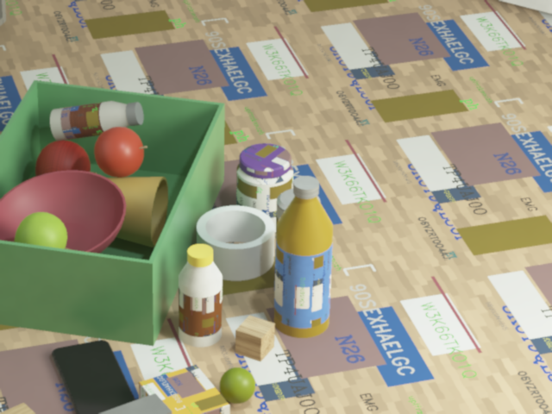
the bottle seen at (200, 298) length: 0.13 m
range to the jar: 2.66 m
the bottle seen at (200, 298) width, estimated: 0.05 m
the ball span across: 0.04 m
